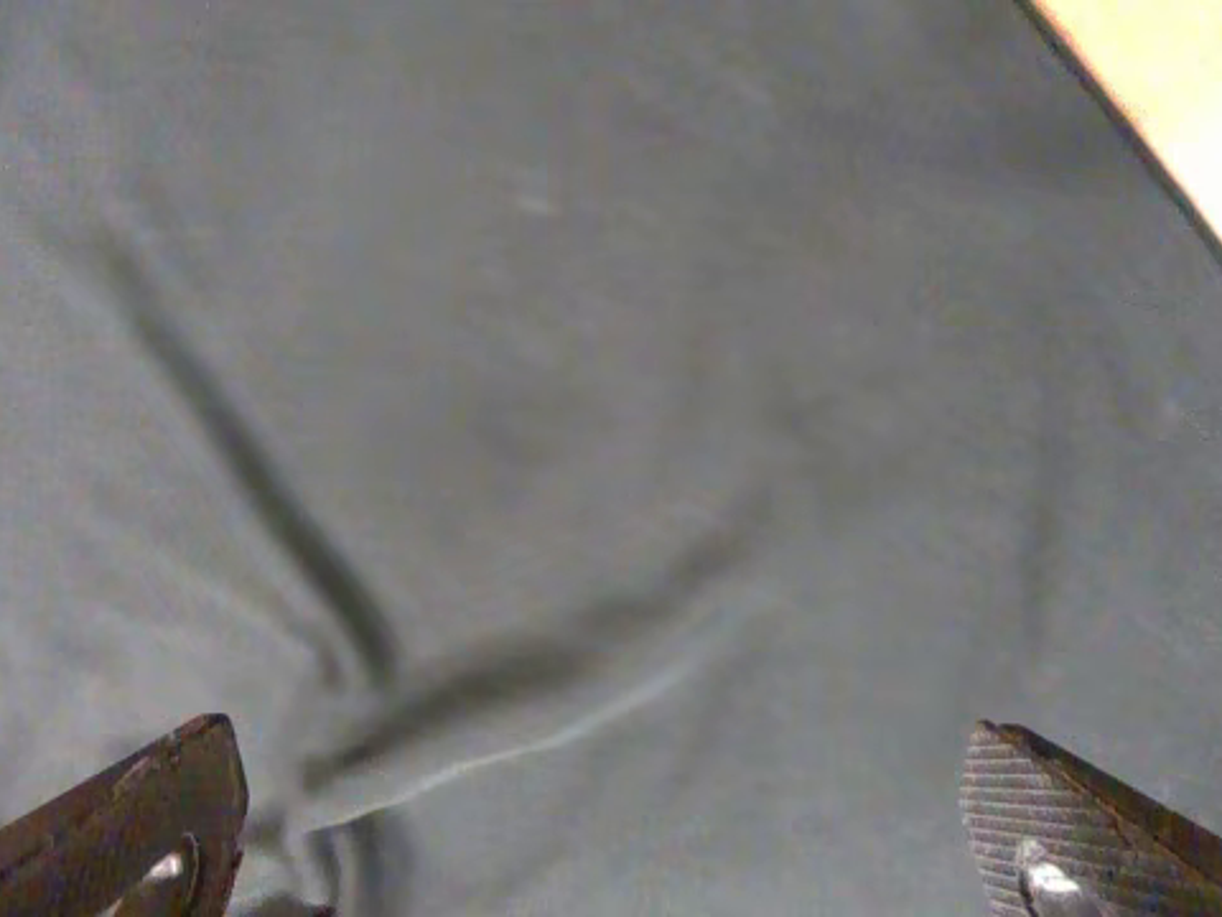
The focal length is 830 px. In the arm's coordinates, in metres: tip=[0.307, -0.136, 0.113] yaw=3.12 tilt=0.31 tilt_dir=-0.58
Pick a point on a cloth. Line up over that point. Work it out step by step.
Cloth: pixel (609, 403)
Going straight down, the gripper lands at: (750, 468)
Gap right in the image ≈ -0.037 m
Gap up in the image ≈ 0.015 m
Image right, in the arm's axes = (cos(yaw), sin(yaw)) = (cos(3.12), sin(3.12)) = (-1.000, 0.022)
Image up, in the arm's axes = (-sin(yaw), cos(yaw)) = (-0.022, -1.000)
Move = gap right * image right + gap up * image up = -0.037 * (-1.000, 0.022) + 0.015 * (-0.022, -1.000) = (0.037, -0.016) m
New position = tip + move = (0.307, -0.136) + (0.037, -0.016) = (0.344, -0.152) m
Distance to move = sqrt(0.037^2 + (-0.016)^2) = 0.040 m
Lined up before moving (within 0.02 m)? 0.040 >= 0.02, so no
